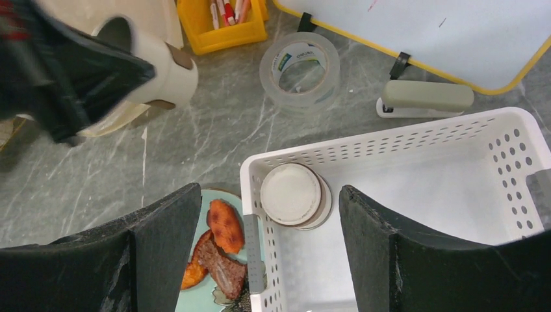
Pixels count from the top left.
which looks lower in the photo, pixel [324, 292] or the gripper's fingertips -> pixel [324, 292]
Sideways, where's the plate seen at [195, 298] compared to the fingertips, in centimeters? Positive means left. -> +10.6
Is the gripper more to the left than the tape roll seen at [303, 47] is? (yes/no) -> yes
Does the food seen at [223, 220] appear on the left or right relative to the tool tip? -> left
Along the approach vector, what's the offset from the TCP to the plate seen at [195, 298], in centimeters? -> 1.1
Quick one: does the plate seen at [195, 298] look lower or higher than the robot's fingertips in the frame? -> lower
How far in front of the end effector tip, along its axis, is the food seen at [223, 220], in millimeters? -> 88
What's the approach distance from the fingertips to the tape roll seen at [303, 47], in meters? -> 0.290
